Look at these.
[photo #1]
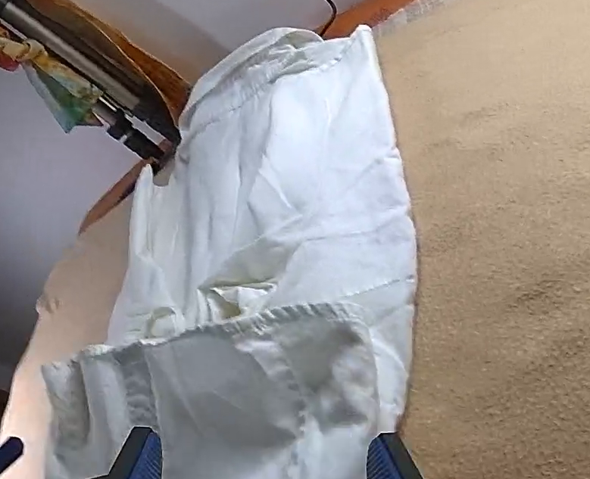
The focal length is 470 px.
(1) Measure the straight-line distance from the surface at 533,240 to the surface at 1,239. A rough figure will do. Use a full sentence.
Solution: In the real scene, the surface at 533,240 and the surface at 1,239 are separated by 0.94 metres, point to point.
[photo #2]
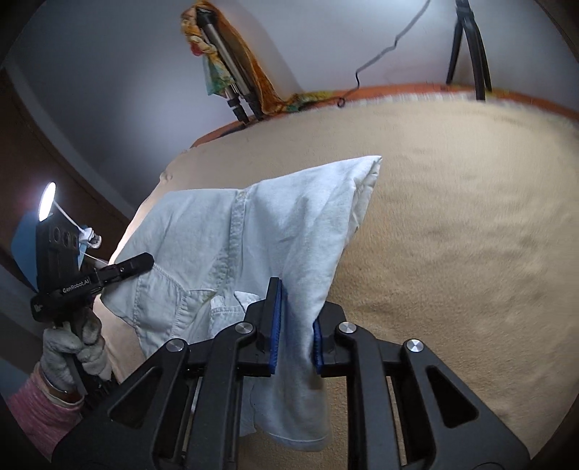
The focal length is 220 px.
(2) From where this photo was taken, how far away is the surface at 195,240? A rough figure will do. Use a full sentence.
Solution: The surface at 195,240 lies at roughly 0.18 metres from the camera.
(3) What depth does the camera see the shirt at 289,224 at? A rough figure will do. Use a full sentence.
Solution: The distance between the lens and the shirt at 289,224 is 0.14 metres.
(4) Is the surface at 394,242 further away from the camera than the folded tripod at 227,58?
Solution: Nope
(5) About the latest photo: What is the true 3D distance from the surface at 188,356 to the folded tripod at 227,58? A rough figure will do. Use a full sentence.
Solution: The estimated distance from the folded tripod at 227,58 to the surface at 188,356 is 0.48 metres.
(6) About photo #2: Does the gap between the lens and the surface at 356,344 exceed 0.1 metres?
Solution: Nope
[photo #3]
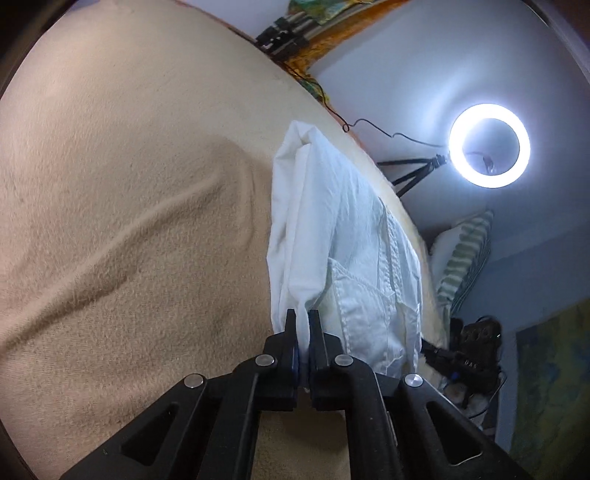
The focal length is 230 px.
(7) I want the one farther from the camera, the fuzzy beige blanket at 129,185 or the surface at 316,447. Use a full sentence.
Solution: In this photo, of the fuzzy beige blanket at 129,185 and the surface at 316,447, the more distant one is the surface at 316,447.
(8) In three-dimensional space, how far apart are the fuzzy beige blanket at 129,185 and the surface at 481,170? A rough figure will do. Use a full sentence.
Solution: The fuzzy beige blanket at 129,185 and the surface at 481,170 are 0.79 metres apart.
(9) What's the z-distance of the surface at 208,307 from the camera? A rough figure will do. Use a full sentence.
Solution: The picture puts the surface at 208,307 at a depth of 0.10 metres.
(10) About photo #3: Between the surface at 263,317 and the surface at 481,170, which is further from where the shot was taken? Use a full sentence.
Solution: Ranking the surface at 481,170 and the surface at 263,317 by depth, the farther comes out as the surface at 481,170.
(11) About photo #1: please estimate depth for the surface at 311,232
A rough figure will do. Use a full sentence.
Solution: The estimated depth of the surface at 311,232 from the camera is 0.25 metres.
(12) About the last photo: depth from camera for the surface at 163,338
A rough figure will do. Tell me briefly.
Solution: The surface at 163,338 is at a depth of 0.08 metres.
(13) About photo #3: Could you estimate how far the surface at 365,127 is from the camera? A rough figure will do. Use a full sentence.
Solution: Seen from the camera, the surface at 365,127 lies at a depth of 0.51 metres.
